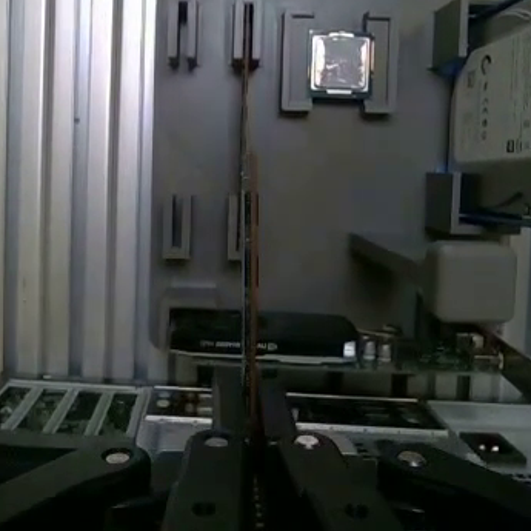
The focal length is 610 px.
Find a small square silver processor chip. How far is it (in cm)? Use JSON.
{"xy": [342, 56], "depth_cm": 33.6}
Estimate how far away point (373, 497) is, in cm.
9.4
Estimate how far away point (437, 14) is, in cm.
34.1
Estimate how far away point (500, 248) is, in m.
0.22
